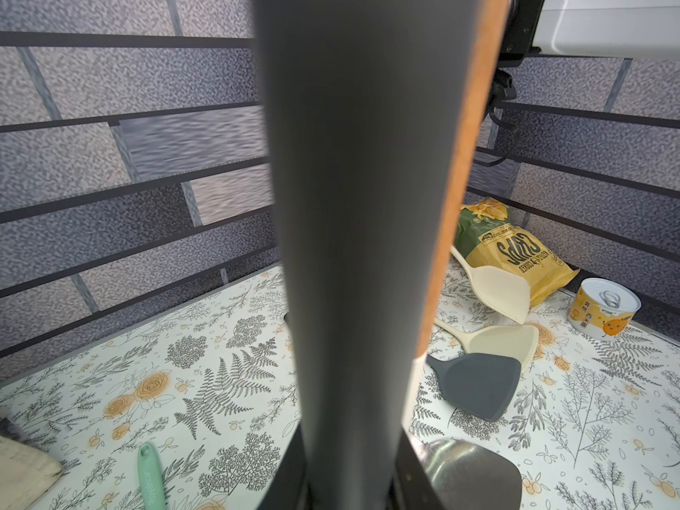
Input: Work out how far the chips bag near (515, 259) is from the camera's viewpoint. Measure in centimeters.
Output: 53.8 centimeters or so.
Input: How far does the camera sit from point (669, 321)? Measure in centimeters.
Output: The camera is 50.0 centimeters from point (669, 321).
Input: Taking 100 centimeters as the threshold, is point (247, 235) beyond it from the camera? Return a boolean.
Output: False
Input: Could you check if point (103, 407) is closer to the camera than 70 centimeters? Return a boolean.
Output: True
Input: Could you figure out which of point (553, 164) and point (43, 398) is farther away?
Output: Point (553, 164) lies farther out.
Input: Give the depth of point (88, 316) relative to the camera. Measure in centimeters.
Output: Depth: 47.6 centimeters.
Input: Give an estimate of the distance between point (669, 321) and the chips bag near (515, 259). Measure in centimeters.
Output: Roughly 27.6 centimeters.
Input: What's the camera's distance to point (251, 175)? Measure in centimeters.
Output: Looks like 55.9 centimeters.
